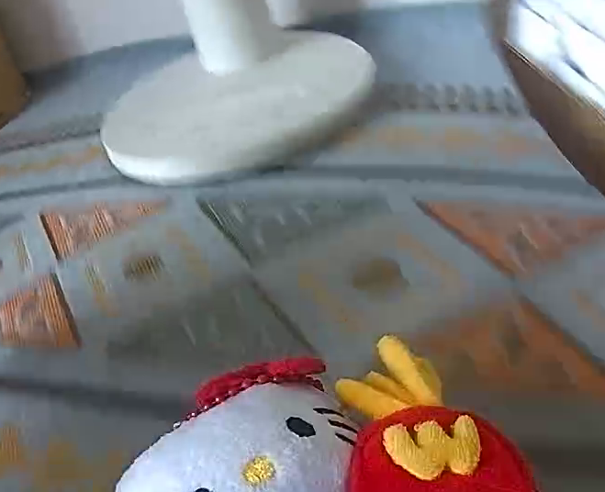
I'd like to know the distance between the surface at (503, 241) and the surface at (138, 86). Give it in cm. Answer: around 25.9 centimetres
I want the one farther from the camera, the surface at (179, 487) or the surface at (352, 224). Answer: the surface at (352, 224)
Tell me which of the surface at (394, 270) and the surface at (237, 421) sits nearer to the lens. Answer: the surface at (237, 421)
